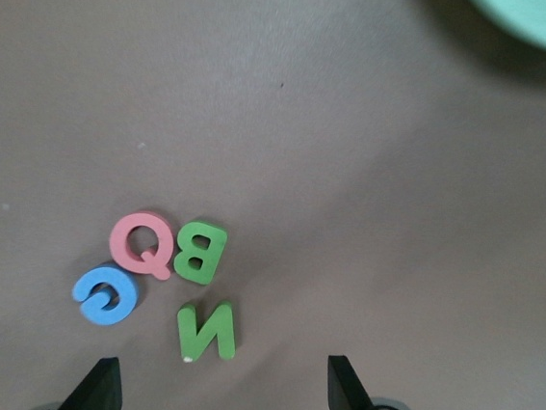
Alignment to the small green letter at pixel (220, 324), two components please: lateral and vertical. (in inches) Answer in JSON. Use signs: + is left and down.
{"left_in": 0.2, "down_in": -0.1}
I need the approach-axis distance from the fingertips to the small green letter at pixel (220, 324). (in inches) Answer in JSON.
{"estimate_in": 1.6}
